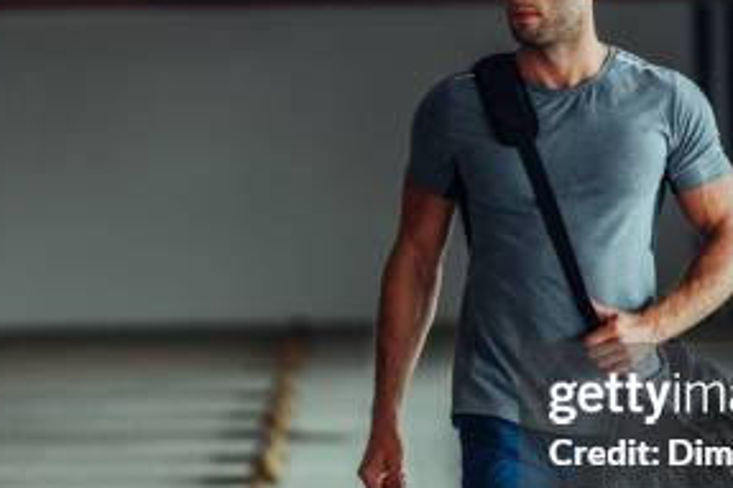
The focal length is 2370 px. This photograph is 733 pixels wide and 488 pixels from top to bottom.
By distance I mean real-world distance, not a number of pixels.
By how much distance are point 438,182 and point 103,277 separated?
18480 millimetres

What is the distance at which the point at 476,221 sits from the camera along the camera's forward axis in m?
4.27

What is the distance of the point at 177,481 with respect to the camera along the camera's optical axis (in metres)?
11.6

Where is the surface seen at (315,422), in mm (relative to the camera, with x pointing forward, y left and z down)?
(14056, 303, 1060)

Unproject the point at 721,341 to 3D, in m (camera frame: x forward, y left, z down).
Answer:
(19.59, -2.94, 0.80)

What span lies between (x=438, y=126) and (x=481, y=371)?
0.45 m

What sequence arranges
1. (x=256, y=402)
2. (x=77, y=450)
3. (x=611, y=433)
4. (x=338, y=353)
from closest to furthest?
(x=611, y=433) → (x=77, y=450) → (x=256, y=402) → (x=338, y=353)

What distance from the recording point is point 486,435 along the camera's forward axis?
4.21 meters

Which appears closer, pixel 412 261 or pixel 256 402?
pixel 412 261

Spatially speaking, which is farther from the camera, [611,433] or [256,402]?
[256,402]

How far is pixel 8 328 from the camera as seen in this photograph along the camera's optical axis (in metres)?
22.6

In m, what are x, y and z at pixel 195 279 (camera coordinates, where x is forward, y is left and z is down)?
(22.57, 1.63, 0.34)

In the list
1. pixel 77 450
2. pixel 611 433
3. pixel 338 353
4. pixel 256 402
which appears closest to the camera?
pixel 611 433

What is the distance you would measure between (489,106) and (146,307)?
1853 centimetres

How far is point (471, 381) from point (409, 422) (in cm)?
984

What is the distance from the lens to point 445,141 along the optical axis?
14.0ft

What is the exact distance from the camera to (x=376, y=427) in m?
4.28

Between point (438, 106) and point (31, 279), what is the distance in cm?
1864

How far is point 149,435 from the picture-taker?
44.7ft

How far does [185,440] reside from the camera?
13.3 meters

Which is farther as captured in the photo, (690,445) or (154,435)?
(154,435)

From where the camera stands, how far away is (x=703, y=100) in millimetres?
4310

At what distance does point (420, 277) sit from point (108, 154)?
18.5 m
